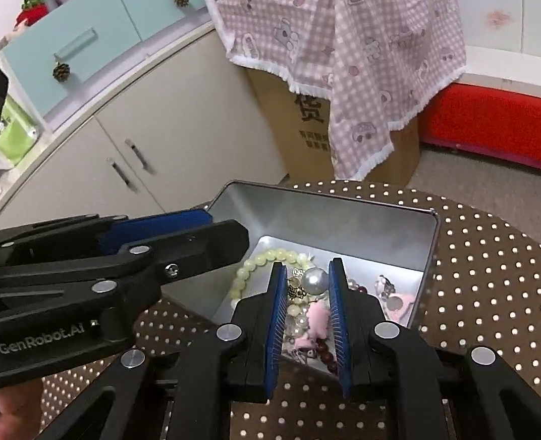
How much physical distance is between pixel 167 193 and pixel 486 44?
137.3cm

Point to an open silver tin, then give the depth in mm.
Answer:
[336, 202], 177 mm

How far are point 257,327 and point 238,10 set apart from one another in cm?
90.8

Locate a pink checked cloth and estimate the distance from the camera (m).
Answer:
[345, 13], 0.559 m

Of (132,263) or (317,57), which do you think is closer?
(132,263)

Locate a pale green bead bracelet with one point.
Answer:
(255, 260)

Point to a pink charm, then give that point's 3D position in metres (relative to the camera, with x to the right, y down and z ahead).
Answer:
[318,316], at (0.029, 0.061, 0.188)

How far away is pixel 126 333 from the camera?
0.236ft

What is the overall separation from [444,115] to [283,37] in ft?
2.263

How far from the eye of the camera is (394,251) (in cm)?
18.7

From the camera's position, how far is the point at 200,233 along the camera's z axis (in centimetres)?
12.0

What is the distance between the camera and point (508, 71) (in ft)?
2.538

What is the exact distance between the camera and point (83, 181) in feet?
2.307

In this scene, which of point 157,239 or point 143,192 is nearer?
point 157,239

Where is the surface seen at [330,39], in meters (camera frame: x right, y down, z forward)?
(0.129, -0.413, 0.619)

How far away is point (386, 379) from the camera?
6.5cm

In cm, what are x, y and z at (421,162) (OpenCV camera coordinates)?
(63.3, -23.9, 119.3)

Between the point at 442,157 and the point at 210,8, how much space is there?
42.04 inches

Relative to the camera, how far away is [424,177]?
1.142m

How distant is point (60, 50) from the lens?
60.3 centimetres

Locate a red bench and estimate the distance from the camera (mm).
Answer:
[512, 125], 821 mm

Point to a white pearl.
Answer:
(314, 280)

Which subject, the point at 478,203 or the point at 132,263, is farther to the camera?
the point at 478,203
